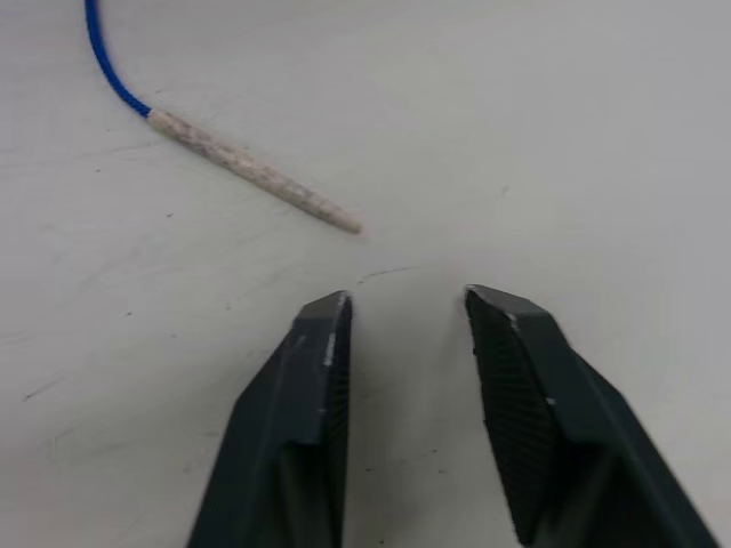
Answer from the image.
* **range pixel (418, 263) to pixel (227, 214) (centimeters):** 4
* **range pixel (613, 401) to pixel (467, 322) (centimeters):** 4
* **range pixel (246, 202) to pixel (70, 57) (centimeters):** 5
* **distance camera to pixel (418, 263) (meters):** 0.11
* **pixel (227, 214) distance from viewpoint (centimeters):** 10
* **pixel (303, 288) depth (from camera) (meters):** 0.10
